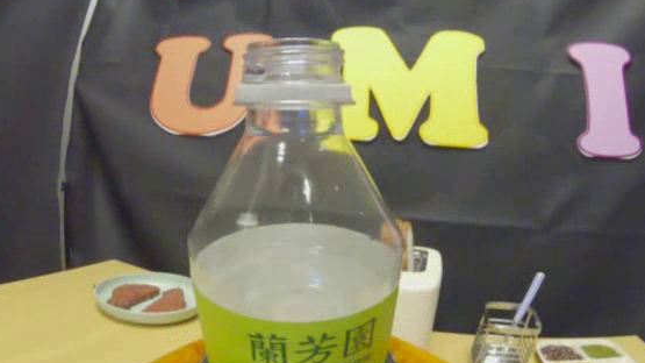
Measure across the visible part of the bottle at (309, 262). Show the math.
Actual size ≈ 6.0 cm
Edge pixels: (194, 284), (402, 245)
Size in pixels = sqrt((402 - 194)^2 + (284 - 245)^2) = 212 px
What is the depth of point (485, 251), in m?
0.631
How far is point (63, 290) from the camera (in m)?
0.560
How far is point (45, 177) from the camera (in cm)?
92.9
